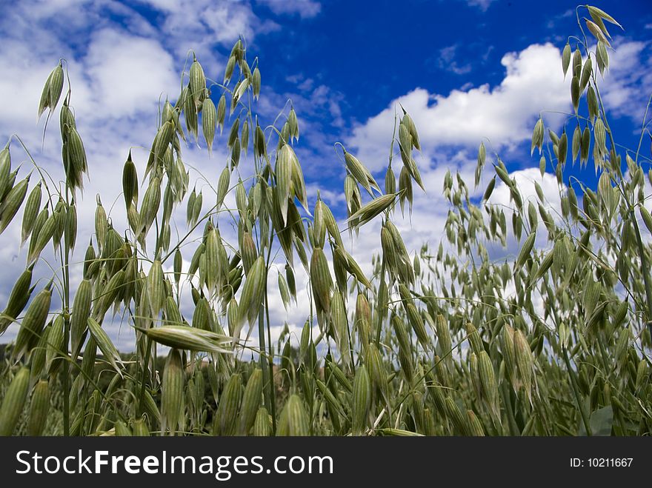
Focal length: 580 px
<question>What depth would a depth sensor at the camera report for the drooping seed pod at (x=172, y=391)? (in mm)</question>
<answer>Roughly 166 mm</answer>
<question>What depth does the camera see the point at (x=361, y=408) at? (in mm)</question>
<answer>Roughly 186 mm</answer>
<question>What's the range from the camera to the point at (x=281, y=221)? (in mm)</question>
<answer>Roughly 196 mm</answer>
